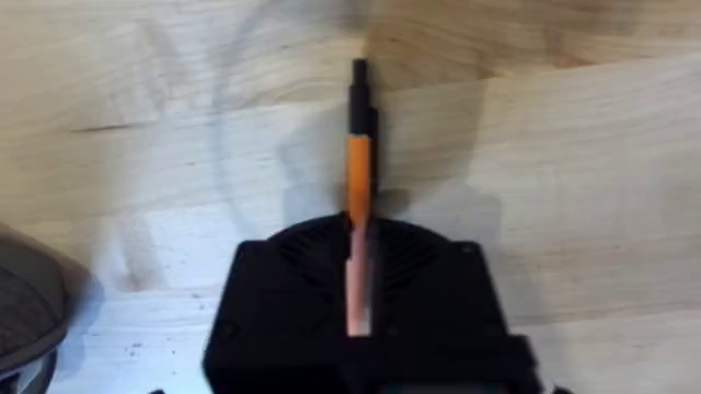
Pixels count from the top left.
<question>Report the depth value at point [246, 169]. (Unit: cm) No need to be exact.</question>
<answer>It's 20 centimeters away.</answer>
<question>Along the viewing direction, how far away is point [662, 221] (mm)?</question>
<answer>The depth is 206 millimeters.</answer>
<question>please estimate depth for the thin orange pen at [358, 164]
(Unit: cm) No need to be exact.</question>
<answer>The camera is 19 centimeters from the thin orange pen at [358, 164].</answer>
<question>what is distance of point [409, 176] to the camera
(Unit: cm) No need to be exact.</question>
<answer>It's 20 centimeters away.</answer>
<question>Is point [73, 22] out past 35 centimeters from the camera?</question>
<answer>Nope</answer>
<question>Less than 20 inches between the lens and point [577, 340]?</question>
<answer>Yep</answer>
